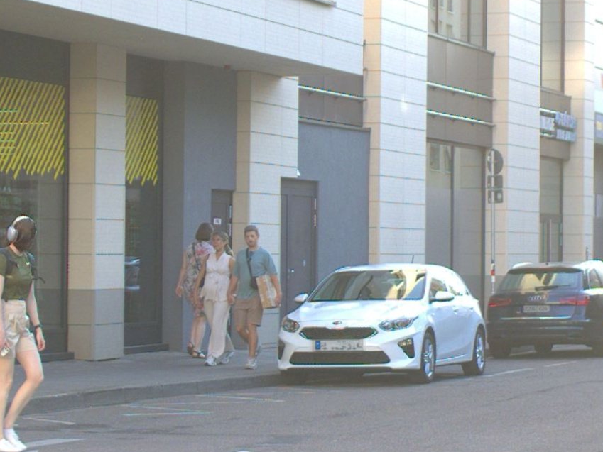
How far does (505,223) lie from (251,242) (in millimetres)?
17905

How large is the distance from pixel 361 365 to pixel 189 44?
14.8 ft

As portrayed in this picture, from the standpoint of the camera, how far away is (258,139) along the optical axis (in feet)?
112

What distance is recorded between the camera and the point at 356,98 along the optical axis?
3832cm

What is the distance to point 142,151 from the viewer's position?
3019cm

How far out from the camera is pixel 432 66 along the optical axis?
41356 mm

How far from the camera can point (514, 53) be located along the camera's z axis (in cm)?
4758

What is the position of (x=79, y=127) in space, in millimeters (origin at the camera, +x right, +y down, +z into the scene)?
(-2691, -1190, 29536)

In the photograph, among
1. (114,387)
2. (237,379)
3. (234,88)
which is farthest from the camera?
(234,88)

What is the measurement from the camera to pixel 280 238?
3001 centimetres

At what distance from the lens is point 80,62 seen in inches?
1153

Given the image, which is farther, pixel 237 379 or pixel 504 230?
pixel 504 230

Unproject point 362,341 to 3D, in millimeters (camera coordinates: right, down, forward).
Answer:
(706, 1332, 28146)

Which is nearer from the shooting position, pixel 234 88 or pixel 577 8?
pixel 234 88

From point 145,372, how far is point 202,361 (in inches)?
126

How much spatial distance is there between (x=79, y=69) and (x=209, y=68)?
11.1 ft

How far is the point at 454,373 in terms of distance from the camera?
1134 inches

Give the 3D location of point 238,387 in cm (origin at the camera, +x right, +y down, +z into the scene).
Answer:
(-71, 180, 2725)

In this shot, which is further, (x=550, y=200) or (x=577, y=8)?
(x=577, y=8)

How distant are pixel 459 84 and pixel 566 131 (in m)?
7.82

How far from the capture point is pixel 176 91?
106ft

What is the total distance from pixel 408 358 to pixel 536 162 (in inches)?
804

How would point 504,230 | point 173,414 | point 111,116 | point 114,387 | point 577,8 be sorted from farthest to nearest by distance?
point 577,8, point 504,230, point 111,116, point 114,387, point 173,414
